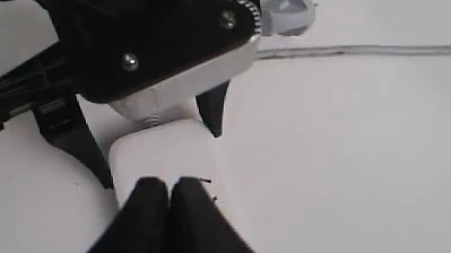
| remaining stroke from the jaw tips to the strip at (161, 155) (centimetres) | 21.3 |
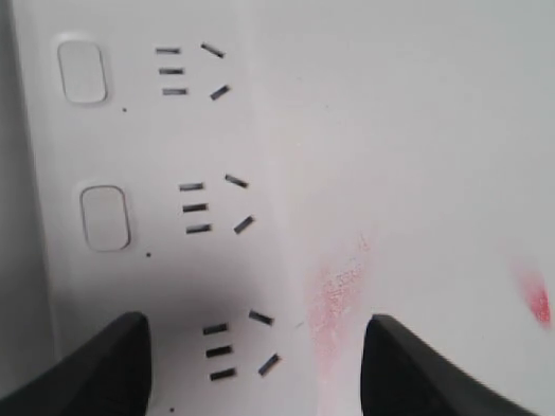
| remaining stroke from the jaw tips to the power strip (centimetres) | 3.5 |
